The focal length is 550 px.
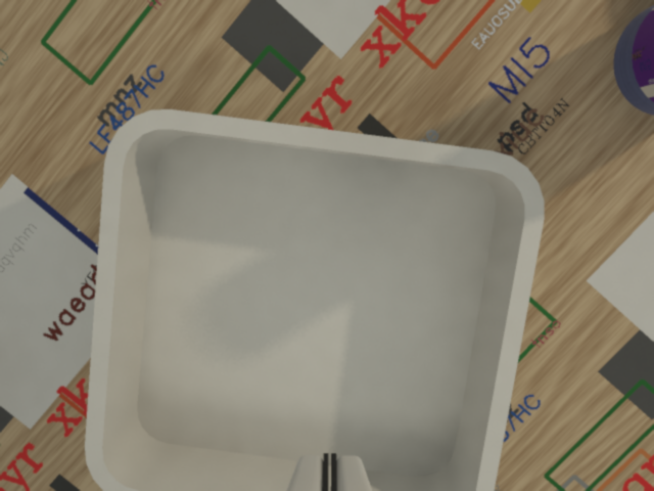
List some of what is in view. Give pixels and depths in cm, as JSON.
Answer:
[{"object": "tray", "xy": [305, 306], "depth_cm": 24.8}]

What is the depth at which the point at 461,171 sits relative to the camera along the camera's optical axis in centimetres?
23.8

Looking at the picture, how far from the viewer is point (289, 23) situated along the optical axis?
0.234 m

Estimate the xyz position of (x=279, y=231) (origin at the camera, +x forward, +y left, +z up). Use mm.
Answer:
(243, 21, 6)

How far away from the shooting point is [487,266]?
24.0 centimetres

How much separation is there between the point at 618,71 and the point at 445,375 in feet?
0.496

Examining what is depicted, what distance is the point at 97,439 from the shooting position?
0.715ft

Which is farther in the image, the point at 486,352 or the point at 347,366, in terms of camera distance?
the point at 347,366

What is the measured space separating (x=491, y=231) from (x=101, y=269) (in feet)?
0.533

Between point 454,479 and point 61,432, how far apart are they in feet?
0.609

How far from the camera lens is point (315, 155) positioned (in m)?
0.238

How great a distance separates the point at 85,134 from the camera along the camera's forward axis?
0.242m

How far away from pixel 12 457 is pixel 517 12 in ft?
1.016

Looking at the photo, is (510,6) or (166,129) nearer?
(166,129)

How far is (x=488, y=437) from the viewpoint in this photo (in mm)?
214

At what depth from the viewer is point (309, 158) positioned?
0.782 feet

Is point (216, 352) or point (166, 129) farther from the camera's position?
point (216, 352)

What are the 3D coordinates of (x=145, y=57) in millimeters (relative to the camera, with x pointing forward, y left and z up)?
(237, 79, 81)
